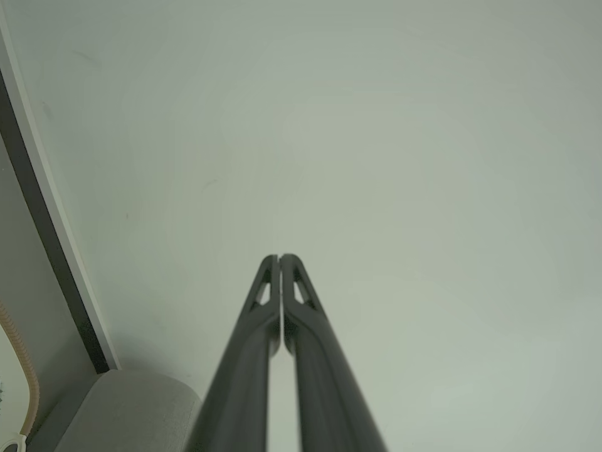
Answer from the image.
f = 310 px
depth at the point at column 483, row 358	0.800 m
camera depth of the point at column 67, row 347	0.654 m
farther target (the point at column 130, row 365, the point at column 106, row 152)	the point at column 130, row 365
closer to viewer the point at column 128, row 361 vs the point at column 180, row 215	the point at column 180, row 215
